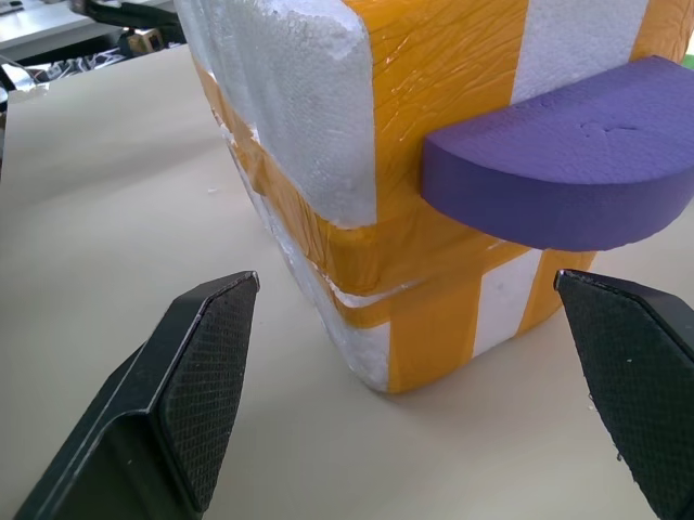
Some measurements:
I need to know: is the point at (463,282) over 30 cm from the camera? Yes or no?

no

What's the length of the vector from the point at (484,261) to the box near (432,126)? Answer in a sentence.

It's about 8.6 cm.

Measure the point at (438,65) to the point at (27,94), straight line. Tell me briefly.

Approximately 80.2 cm.

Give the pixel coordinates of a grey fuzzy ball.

I don't see the grey fuzzy ball anywhere in the frame.

